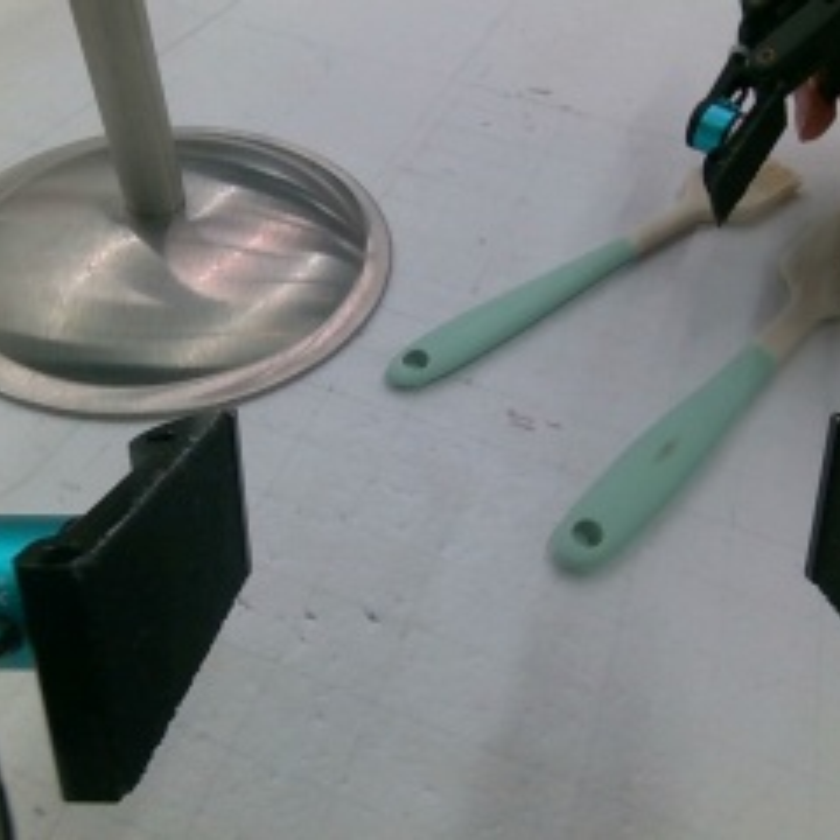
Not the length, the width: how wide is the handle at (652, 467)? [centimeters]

Approximately 1.7 centimeters

